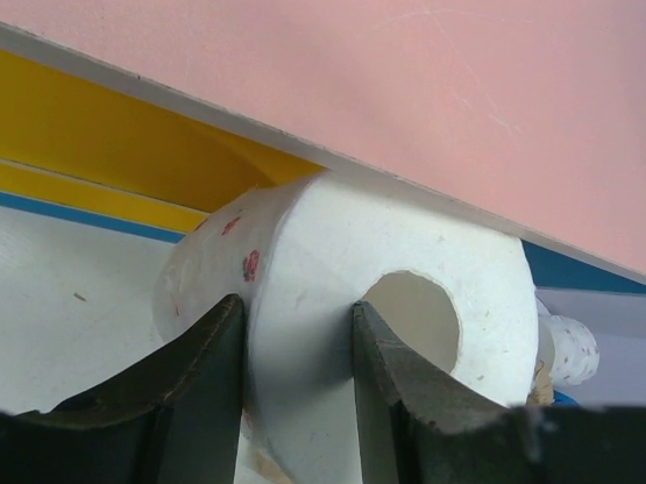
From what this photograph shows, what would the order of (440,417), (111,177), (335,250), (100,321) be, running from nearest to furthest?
(440,417) < (335,250) < (111,177) < (100,321)

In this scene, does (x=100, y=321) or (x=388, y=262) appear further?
(x=100, y=321)

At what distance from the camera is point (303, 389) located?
0.13m

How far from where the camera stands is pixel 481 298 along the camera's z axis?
158mm

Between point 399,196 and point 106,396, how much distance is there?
91 mm

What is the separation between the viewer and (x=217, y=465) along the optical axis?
10.0 cm

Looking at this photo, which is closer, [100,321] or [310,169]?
[310,169]

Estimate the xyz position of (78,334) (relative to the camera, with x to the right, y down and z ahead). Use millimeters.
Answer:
(-223, 84, 453)

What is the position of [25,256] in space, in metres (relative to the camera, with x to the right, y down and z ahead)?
(-0.258, 0.013, 0.429)

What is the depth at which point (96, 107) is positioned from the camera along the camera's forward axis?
208mm

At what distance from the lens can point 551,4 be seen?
0.17 meters

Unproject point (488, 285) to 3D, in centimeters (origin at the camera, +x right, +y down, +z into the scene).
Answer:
(5.2, 1.4, 15.9)

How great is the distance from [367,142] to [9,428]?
0.10 metres

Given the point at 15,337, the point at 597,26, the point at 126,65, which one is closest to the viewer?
the point at 126,65

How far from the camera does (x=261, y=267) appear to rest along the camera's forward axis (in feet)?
0.42

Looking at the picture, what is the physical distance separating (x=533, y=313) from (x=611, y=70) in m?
0.10

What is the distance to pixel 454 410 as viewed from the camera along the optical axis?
0.07 m

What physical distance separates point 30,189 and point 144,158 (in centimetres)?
14.0

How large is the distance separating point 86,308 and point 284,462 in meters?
0.39

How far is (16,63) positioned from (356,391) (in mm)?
178

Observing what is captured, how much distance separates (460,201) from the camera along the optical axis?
5.61 inches

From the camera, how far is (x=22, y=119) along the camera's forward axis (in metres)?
0.19

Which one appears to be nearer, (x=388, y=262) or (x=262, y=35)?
(x=262, y=35)
